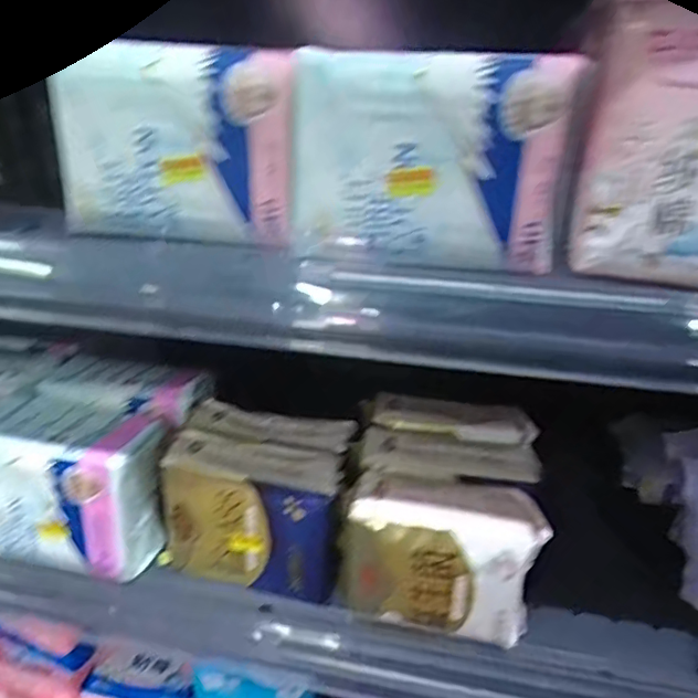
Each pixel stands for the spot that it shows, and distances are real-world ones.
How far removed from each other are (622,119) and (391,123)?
9.8cm

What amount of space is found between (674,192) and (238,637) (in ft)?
1.208

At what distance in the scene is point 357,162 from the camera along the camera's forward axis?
270 mm

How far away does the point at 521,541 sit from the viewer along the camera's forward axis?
34.3 centimetres

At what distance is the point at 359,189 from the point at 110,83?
0.407ft

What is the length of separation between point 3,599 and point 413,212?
0.410 metres

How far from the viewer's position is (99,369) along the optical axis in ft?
1.615

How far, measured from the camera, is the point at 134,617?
42.3cm

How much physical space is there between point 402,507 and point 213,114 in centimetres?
23.5

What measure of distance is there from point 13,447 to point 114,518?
78mm

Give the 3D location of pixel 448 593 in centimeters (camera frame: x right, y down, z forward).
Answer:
(5.9, 14.4, 35.9)

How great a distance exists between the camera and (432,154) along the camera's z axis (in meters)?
0.263

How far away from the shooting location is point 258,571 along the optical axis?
40.5 centimetres

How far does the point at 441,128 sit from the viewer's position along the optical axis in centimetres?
25.8

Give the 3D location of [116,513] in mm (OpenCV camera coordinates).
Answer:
(-151, 107, 398)

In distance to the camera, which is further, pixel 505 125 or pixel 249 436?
pixel 249 436

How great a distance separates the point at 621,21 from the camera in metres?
0.258

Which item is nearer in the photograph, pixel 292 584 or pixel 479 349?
pixel 479 349

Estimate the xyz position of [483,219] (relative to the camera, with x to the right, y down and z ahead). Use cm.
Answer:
(5.9, -5.7, 27.1)

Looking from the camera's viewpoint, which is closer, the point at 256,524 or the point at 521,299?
the point at 521,299

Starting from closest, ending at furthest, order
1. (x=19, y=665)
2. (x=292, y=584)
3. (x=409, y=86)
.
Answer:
1. (x=409, y=86)
2. (x=292, y=584)
3. (x=19, y=665)

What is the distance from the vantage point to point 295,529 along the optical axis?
1.267 ft

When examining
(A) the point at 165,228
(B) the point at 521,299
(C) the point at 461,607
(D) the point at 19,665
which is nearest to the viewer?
(B) the point at 521,299
